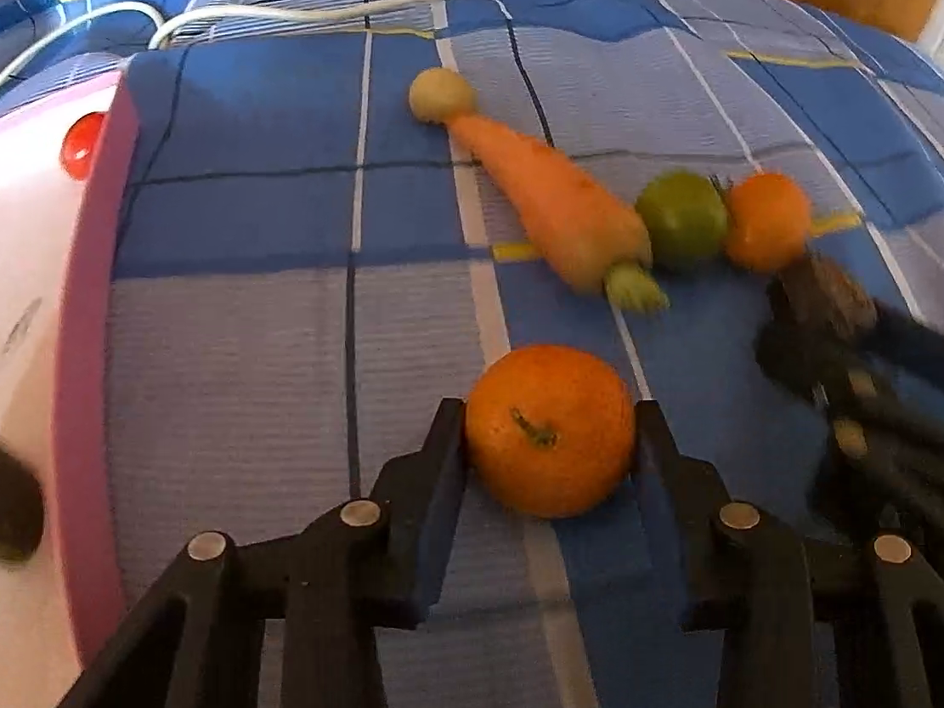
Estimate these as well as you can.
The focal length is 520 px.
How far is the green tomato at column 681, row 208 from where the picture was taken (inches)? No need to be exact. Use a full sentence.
The estimated depth of the green tomato at column 681, row 208 from the camera is 6 in.
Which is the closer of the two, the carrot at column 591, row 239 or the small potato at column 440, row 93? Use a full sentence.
Out of the carrot at column 591, row 239 and the small potato at column 440, row 93, closest to the camera is the carrot.
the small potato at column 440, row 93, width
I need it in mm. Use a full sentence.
The small potato at column 440, row 93 is approximately 25 mm in width.
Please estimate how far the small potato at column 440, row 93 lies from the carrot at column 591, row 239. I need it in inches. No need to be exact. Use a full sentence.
The straight-line distance between the small potato at column 440, row 93 and the carrot at column 591, row 239 is 4 in.
